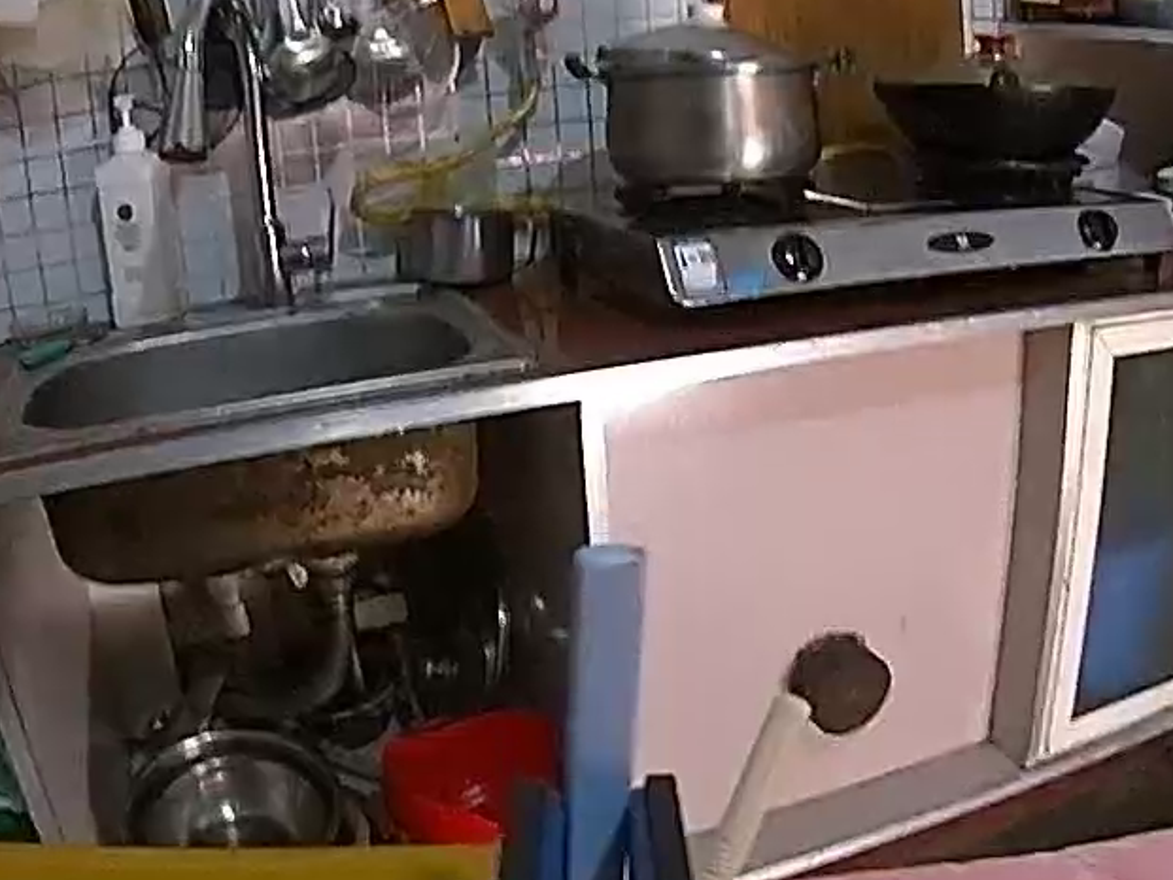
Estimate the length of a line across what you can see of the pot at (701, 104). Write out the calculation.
Actual size ≈ 22.9 cm
Edges: (607, 97), (815, 97)
Size in pixels = 815 - 607 = 208 px
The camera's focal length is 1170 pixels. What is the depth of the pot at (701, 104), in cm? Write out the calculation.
Distance = focal length * actual size / size in pixels = 1170 * 22.9 / 208 = 128.8 cm
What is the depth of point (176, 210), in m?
1.374
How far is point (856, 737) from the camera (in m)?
1.411
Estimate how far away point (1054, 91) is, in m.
1.267
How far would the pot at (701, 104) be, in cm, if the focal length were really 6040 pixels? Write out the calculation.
Distance = focal length * actual size / size in pixels = 6040 * 22.9 / 208 = 665.0 cm
